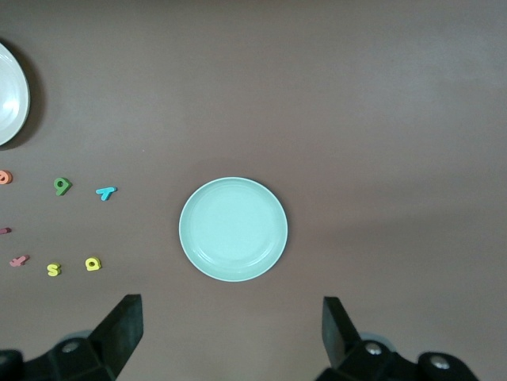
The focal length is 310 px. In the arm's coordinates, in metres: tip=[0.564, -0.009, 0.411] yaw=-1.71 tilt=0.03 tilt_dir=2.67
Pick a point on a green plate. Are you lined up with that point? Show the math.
Green plate: at (233, 228)
Going straight down, the gripper lands at: (249, 192)
Offset right in the image ≈ -0.033 m
Offset up in the image ≈ -0.070 m
Image right, in the arm's axes = (cos(yaw), sin(yaw)) = (cos(-1.71), sin(-1.71)) = (-0.139, -0.990)
Image up, in the arm's axes = (-sin(yaw), cos(yaw)) = (0.990, -0.139)
Move = offset right * image right + offset up * image up = -0.033 * (-0.139, -0.990) + (-0.070) * (0.990, -0.139) = (-0.065, 0.042) m
Goal = tip + move = (0.564, -0.009) + (-0.065, 0.042) = (0.499, 0.033) m
Distance to move = sqrt((-0.065)^2 + 0.042^2) = 0.077 m
Lined up (within 0.02 m)? 0.077 >= 0.02, so no
